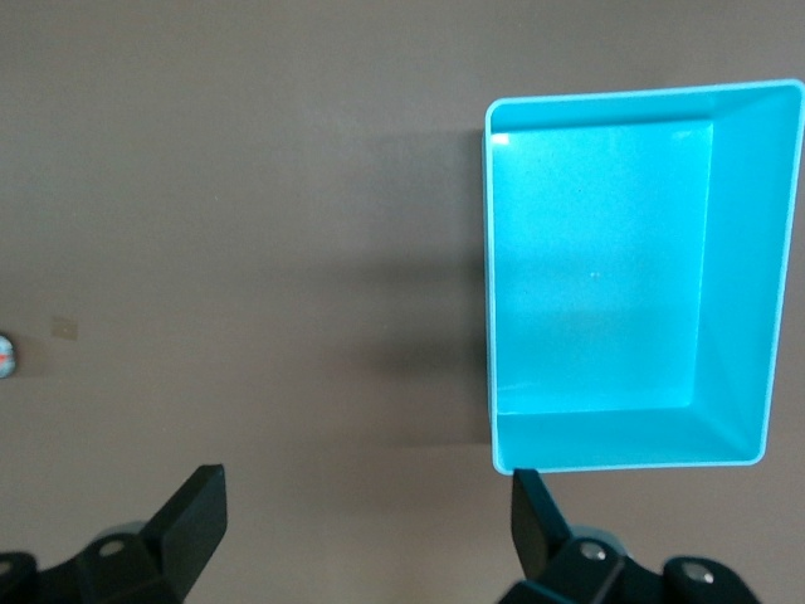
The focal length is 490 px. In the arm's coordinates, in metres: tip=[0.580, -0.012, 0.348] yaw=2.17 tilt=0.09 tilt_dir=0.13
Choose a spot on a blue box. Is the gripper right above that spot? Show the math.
Blue box: pixel (642, 206)
Where the gripper would land: (405, 295)
Error right in the image: about 0.235 m
Error up in the image: about 0.089 m
Image right, in the arm's axes = (cos(yaw), sin(yaw)) = (cos(2.17), sin(2.17)) = (-0.564, 0.826)
Image up, in the arm's axes = (-sin(yaw), cos(yaw)) = (-0.826, -0.564)
Move = error right * image right + error up * image up = 0.235 * (-0.564, 0.826) + 0.089 * (-0.826, -0.564) = (-0.206, 0.144) m
Target = tip + move = (0.580, -0.012) + (-0.206, 0.144) = (0.374, 0.132) m
Length of the move = sqrt((-0.206)^2 + 0.144^2) = 0.251 m
Lined up (within 0.02 m)? 0.251 >= 0.02, so no
